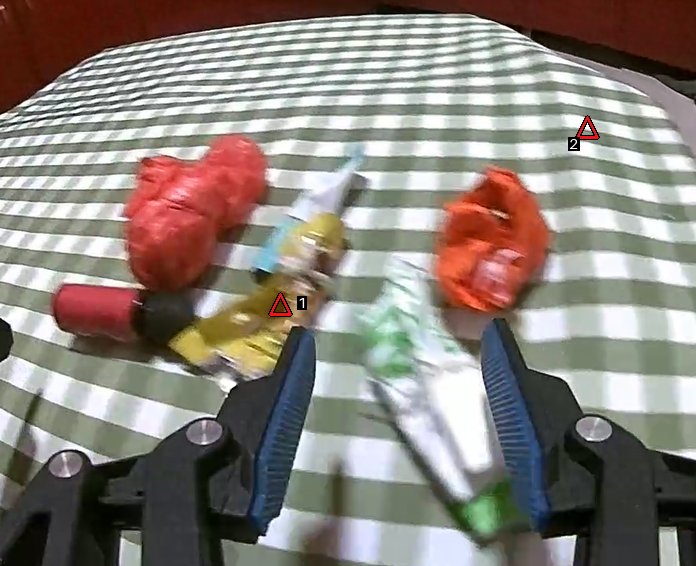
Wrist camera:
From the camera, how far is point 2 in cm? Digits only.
24
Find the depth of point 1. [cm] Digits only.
18
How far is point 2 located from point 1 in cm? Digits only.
20
